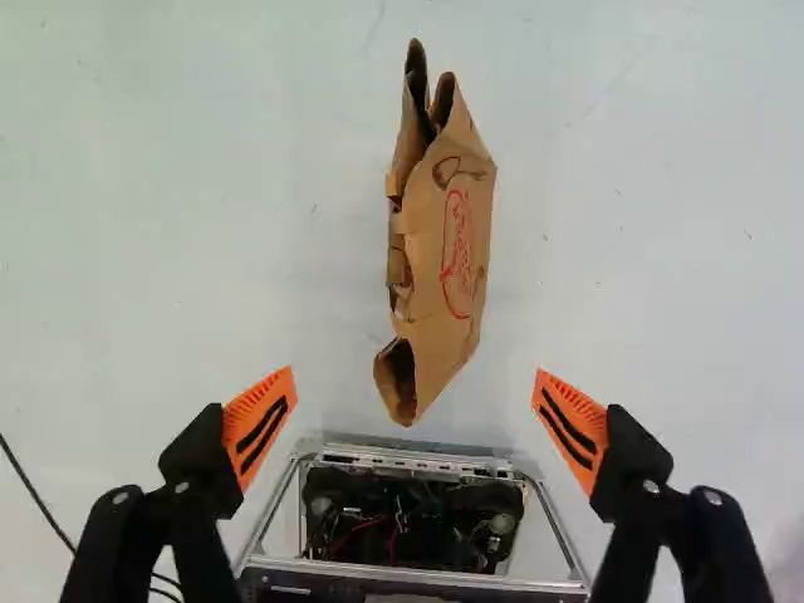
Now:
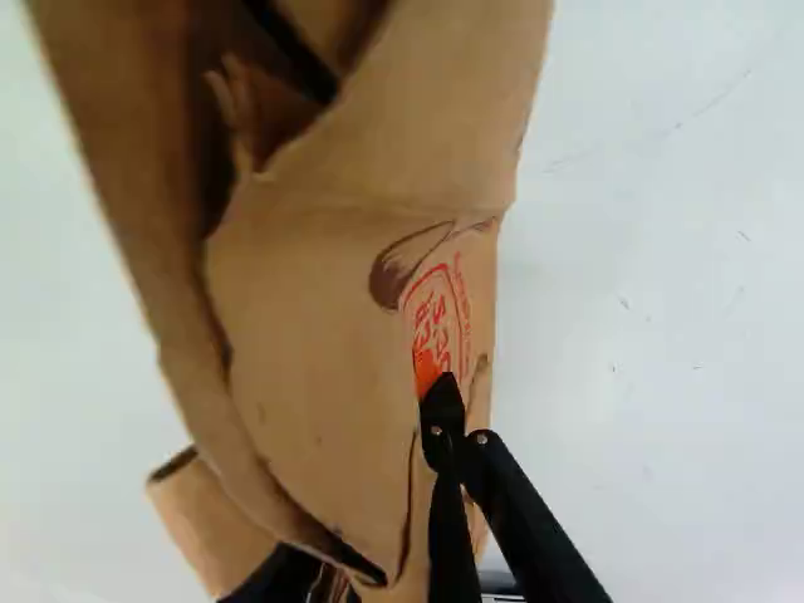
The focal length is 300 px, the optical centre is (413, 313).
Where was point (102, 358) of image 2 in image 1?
[205, 280]
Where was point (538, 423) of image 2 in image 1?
[495, 325]
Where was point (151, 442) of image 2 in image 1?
[232, 343]
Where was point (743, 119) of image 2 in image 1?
[607, 119]
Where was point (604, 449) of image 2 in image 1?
[542, 344]
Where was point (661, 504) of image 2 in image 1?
[588, 390]
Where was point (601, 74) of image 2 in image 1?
[517, 97]
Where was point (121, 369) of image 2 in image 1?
[217, 288]
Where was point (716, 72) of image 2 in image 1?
[587, 91]
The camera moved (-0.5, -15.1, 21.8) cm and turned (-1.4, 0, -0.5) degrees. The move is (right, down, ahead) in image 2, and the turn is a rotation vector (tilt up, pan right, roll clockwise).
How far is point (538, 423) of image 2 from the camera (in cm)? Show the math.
In image 1: (495, 325)
Lens distortion: small
With the camera's turn undone = (495, 325) rotated by (1.4, 0, 0.5) degrees = (495, 318)
Parallax in y = 318 - 423 = -105 px
Pixels from centre = 318 - 313 = 5 px
Depth = (focal length · move down - pixels from centre · move ahead) / parallax = (300 · (-15.1) - 5 · 21.8) / (-105) = (-4530 - 109) / (-105) = -4639 / (-105) = 44.2 cm
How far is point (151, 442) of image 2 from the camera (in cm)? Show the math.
In image 1: (232, 343)
Lens distortion: small
With the camera's turn undone = (232, 343) rotated by (1.4, 0, 0.5) degrees = (232, 334)
Parallax in y = 334 - 442 = -108 px
Pixels from centre = 334 - 313 = 21 px
Depth = (focal length · move down - pixels from centre · move ahead) / parallax = (300 · (-15.1) - 21 · 21.8) / (-108) = (-4530 - 457.8) / (-108) = -4987.8 / (-108) = 46.2 cm
